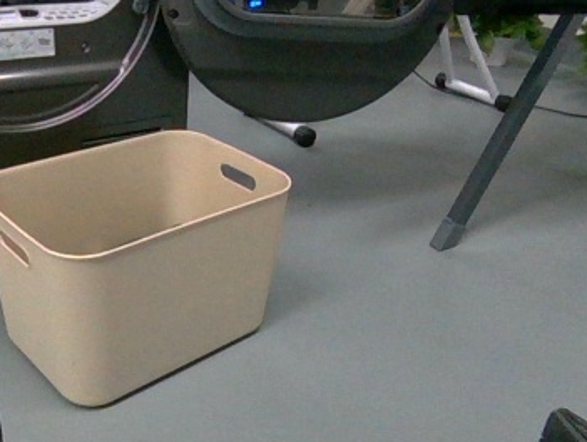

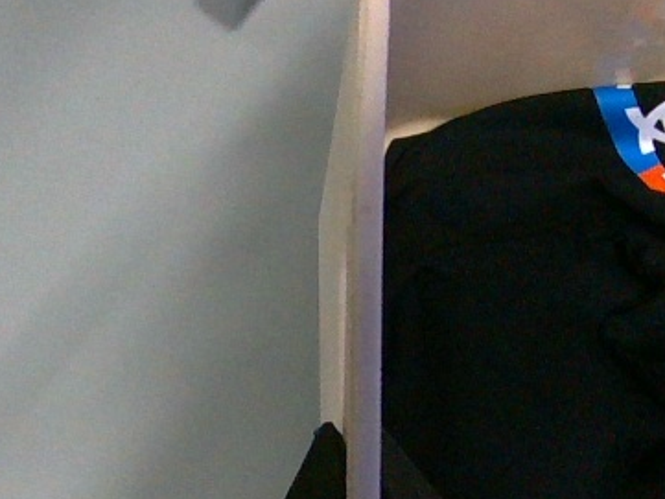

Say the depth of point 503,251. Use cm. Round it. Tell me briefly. Around 26 centimetres.
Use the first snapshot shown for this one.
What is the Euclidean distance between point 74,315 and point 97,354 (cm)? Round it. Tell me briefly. That's roughly 7 centimetres.
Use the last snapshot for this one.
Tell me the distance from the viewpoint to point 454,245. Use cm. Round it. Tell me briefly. 26 centimetres from the camera.
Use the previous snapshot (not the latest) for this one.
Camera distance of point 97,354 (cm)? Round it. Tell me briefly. 79 centimetres from the camera.
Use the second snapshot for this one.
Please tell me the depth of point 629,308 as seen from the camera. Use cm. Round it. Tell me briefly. The depth is 26 centimetres.
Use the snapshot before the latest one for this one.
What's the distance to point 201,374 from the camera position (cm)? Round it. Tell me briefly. Maybe 91 centimetres.
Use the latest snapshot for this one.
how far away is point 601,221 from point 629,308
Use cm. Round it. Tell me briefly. Somewhere around 3 centimetres.
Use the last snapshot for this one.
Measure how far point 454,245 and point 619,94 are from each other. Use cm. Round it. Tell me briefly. Roughly 8 centimetres in a straight line.
